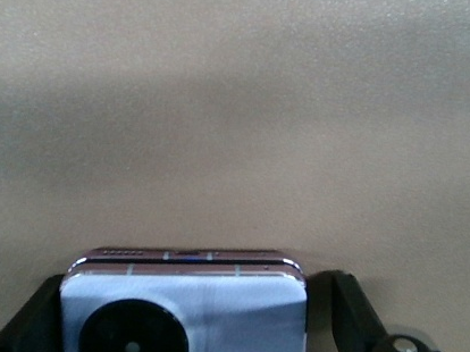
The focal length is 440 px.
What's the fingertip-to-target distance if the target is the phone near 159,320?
Approx. 1.6 in.
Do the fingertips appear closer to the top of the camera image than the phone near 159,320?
Yes.
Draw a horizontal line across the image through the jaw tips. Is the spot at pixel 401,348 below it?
Yes.
